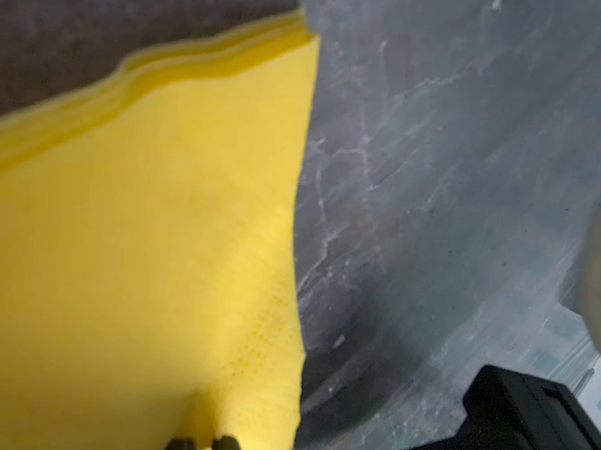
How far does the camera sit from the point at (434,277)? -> 17.1 cm
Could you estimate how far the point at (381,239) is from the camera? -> 13.4 cm
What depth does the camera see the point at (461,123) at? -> 13.6 cm
